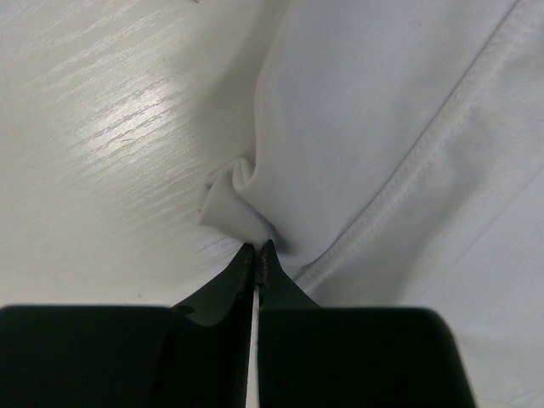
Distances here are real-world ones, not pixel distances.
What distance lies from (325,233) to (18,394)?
13.1 cm

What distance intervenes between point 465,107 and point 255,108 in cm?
8.4

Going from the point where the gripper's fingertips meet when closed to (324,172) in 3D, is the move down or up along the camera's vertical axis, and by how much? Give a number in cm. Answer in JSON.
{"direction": "up", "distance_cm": 3.1}

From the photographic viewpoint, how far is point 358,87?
0.128m

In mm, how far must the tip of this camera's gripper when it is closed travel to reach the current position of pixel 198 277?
36

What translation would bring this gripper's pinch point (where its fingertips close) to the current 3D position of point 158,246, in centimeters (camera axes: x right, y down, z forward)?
(-4.6, 0.1, 0.2)

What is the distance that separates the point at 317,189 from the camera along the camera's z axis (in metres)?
0.142

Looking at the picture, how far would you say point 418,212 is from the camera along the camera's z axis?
150mm

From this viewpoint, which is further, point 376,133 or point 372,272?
point 372,272

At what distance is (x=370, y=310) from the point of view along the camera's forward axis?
34 mm

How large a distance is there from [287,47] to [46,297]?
15.8 centimetres

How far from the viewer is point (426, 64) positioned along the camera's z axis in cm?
12.6

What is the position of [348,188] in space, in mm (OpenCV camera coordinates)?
(33, -8, 145)

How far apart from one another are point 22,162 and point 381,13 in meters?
0.146

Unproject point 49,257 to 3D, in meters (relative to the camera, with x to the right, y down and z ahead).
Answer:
(-0.101, 0.023, 0.149)

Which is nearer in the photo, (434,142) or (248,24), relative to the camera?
(248,24)

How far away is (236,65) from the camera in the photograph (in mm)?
121

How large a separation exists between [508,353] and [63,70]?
0.280 metres

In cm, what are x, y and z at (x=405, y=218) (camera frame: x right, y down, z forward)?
(6.0, 0.5, 15.1)

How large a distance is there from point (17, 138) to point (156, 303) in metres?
0.093

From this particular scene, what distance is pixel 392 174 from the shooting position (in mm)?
145

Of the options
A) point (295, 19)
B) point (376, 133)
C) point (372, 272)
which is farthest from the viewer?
point (372, 272)

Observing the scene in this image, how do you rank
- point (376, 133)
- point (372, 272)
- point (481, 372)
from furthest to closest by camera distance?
point (481, 372)
point (372, 272)
point (376, 133)

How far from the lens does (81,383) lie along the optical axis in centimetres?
2.9

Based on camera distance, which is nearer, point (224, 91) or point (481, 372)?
point (224, 91)

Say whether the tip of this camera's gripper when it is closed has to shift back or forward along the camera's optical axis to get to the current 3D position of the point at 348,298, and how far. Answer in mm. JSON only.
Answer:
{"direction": "forward", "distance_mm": 19}

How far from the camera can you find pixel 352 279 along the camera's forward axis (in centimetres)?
16.3
